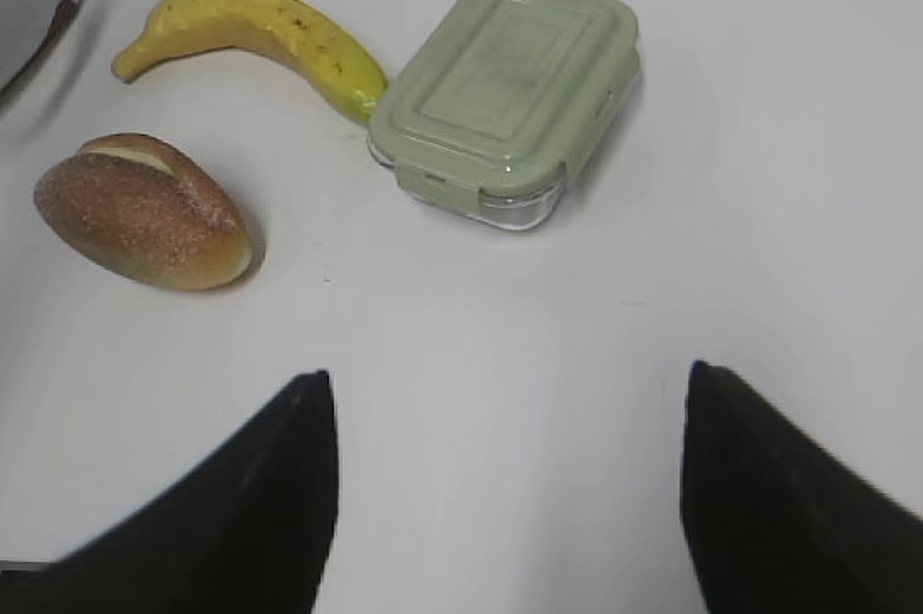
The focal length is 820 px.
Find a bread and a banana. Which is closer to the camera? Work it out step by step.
Bread: at (130, 202), depth ≈ 37.7 cm
Banana: at (227, 14), depth ≈ 49.3 cm
Compare the depths: 37.7 < 49.3
Answer: bread
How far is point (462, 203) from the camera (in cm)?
38.7
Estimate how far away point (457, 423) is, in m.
0.366
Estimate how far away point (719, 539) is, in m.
0.105
